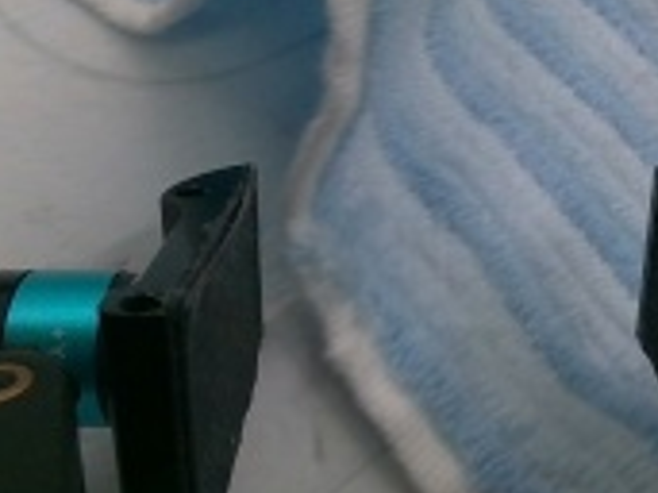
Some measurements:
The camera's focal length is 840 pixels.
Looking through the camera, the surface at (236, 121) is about 12.6 centimeters away.
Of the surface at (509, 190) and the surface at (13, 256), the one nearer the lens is the surface at (13, 256).
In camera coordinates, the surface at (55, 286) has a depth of 8.0 centimeters.
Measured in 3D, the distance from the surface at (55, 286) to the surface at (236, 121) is 5.3 centimeters.
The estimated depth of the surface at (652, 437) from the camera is 11.6 centimeters.
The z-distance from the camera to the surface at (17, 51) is 12.3 centimeters.
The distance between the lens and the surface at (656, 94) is 14.2 centimeters.
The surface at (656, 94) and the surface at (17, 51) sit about 10.5 centimeters from each other.
